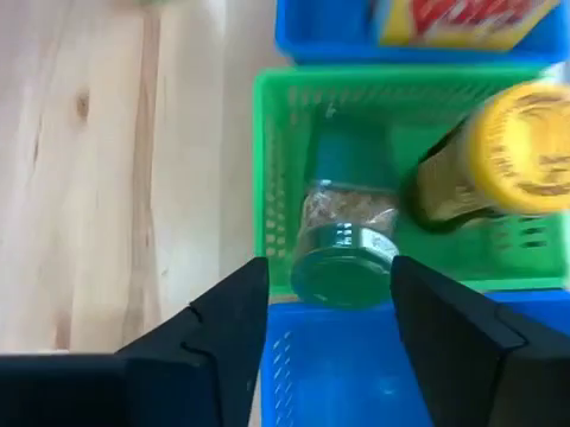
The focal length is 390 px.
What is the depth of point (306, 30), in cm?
25.2
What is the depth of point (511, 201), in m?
0.135
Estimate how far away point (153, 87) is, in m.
0.254
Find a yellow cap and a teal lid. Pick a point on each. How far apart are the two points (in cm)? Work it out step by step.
Yellow cap: pixel (513, 160), depth: about 13.5 cm
Teal lid: pixel (339, 237), depth: about 14.9 cm
Gap across the image: about 6.6 cm
Depth gap = 14.9 - 13.5 = 1.4 cm
Total distance = sqrt(gap across the image^2 + depth gap^2) = sqrt(6.6^2 + 1.4^2) = 6.7 cm
